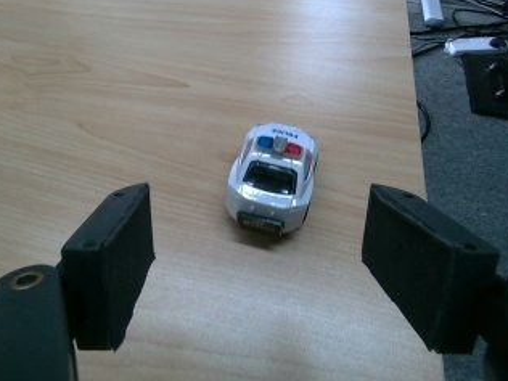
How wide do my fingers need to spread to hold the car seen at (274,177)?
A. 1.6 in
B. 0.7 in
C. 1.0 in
A
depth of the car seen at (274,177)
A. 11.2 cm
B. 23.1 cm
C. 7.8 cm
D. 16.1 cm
D
